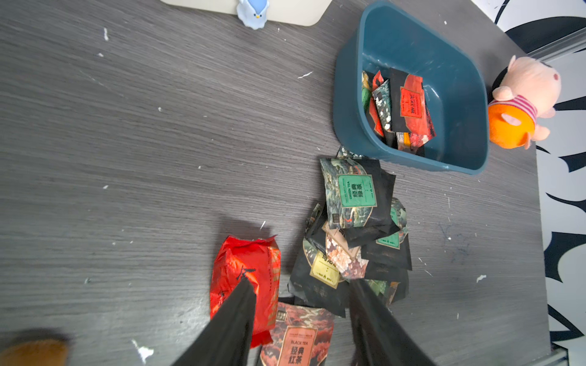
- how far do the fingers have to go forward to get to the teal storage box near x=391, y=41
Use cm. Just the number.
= 25.9
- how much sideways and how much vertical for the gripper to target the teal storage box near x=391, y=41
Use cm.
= right: 12.7; up: 11.6
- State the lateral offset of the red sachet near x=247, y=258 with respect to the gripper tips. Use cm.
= left: 4.2
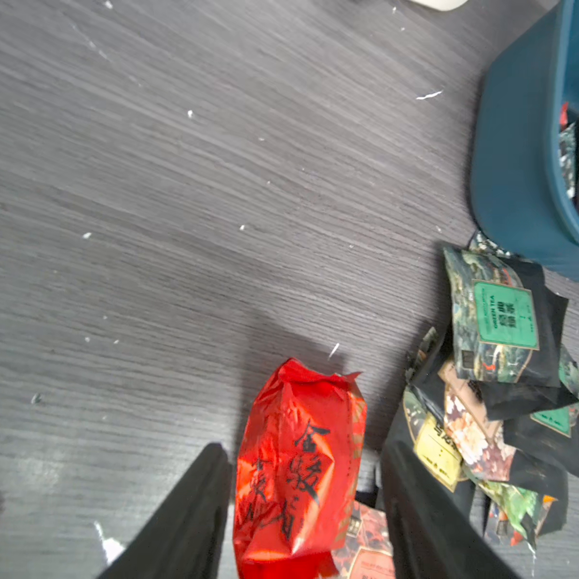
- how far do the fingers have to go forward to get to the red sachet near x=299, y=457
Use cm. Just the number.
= 3.1
